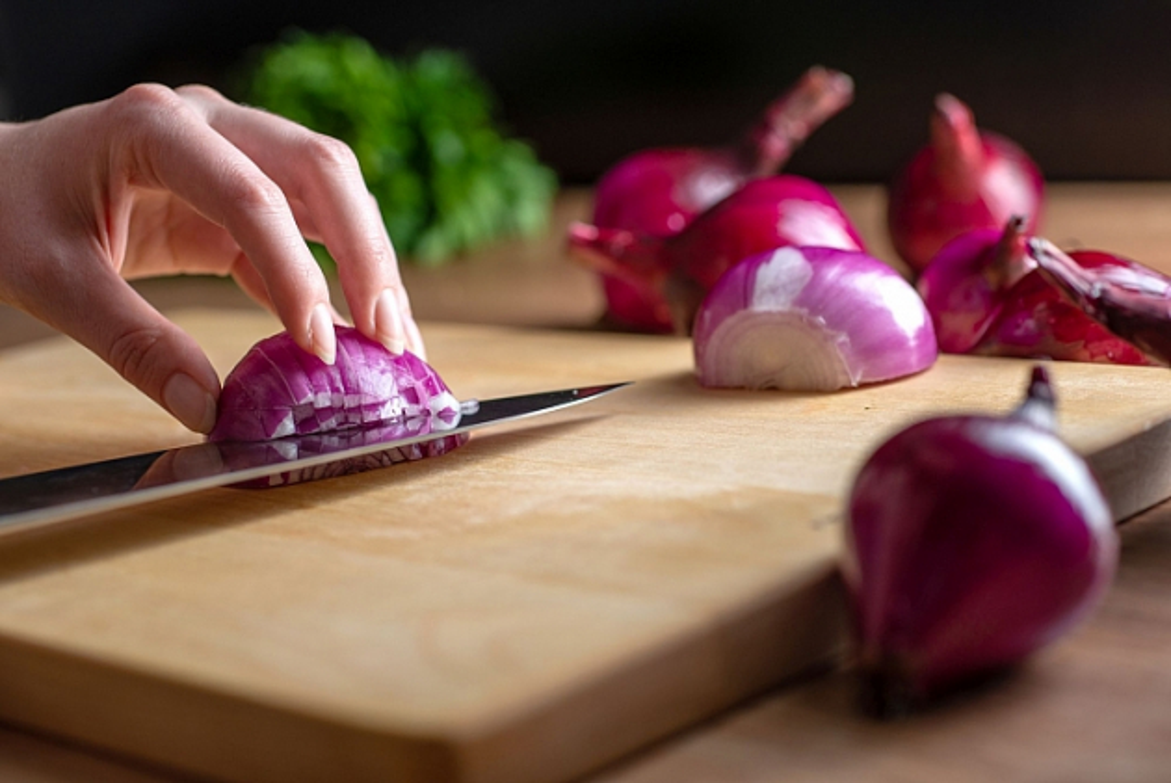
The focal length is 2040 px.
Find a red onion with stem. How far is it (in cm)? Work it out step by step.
Position in the image: (969, 549)
Edges: (868, 705), (1051, 385)
Apparent size = √((1051 − 868)² + (705 − 385)²) = 369 px
Physical size ≈ 7.6 cm
Distance from the camera = focal length × physical size ÷ apparent size = 2040 × 7.6 ÷ 369 = 42.0 cm
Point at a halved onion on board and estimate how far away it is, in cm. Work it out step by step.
Position in the image: (811, 322)
Edges: (694, 328), (930, 318)
Apparent size = √((930 − 694)² + (328 − 318)²) = 236 px
Physical size ≈ 7.1 cm
Distance from the camera = focal length × physical size ÷ apparent size = 2040 × 7.1 ÷ 236 = 61.4 cm
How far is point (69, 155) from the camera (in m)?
0.59
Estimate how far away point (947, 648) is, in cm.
42.3
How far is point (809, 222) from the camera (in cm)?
69.8
